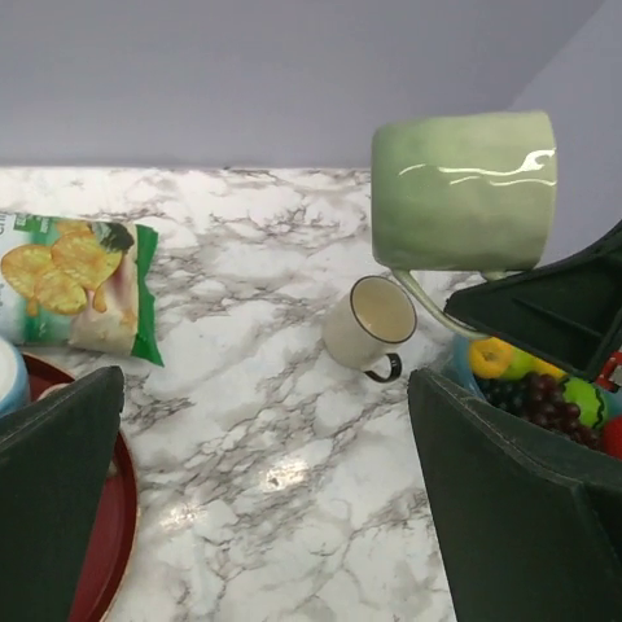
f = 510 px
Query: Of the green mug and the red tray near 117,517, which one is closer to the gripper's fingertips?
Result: The green mug
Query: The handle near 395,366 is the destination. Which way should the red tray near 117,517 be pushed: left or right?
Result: Right
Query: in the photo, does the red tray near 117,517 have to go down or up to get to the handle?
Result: Up
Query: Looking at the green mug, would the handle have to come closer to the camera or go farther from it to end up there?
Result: Closer
